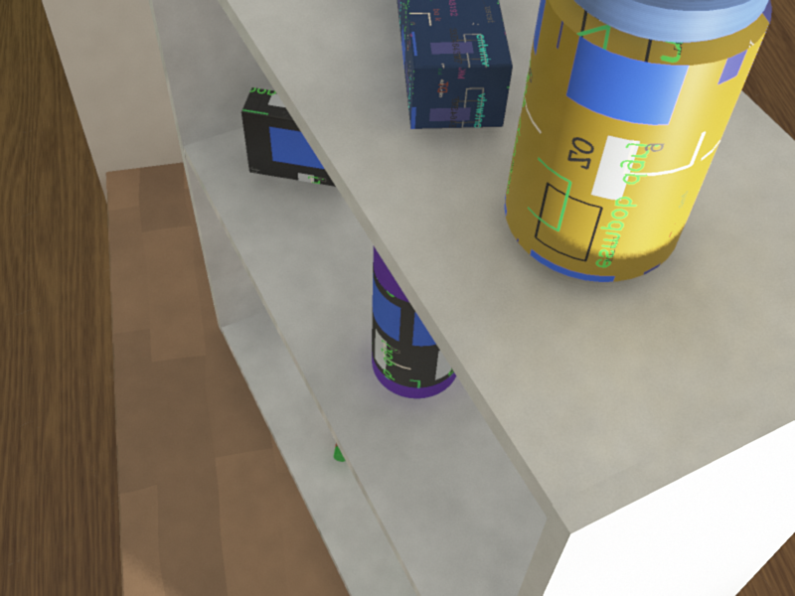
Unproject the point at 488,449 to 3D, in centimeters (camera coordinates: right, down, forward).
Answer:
(6.2, 10.4, 65.1)

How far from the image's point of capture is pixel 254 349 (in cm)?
102.0

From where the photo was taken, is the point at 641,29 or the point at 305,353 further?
the point at 305,353

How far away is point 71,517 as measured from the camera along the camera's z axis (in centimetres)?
186.2

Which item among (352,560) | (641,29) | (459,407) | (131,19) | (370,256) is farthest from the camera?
(131,19)

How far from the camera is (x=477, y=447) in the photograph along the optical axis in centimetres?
65.2

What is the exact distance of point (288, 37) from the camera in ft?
1.571

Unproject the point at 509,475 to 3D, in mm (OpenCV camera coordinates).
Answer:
(75, 120, 640)

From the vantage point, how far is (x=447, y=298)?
0.385 meters

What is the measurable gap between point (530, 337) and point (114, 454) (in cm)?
172.0

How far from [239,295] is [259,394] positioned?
0.108 m

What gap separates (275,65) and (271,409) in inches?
22.23

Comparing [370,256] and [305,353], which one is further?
[370,256]

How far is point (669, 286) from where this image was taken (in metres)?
0.392

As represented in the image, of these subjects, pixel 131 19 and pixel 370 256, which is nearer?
pixel 370 256

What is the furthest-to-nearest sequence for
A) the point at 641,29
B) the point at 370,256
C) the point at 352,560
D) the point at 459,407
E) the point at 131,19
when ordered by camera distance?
the point at 131,19 → the point at 352,560 → the point at 370,256 → the point at 459,407 → the point at 641,29

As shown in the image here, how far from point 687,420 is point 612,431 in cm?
2.9

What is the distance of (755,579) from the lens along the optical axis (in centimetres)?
182.9

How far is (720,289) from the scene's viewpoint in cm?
39.2

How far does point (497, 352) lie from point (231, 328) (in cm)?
70.1

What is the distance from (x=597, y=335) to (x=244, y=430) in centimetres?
65.6

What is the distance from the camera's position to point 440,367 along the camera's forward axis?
646mm

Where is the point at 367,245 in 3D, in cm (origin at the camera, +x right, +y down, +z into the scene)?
(-2.4, -4.2, 75.5)
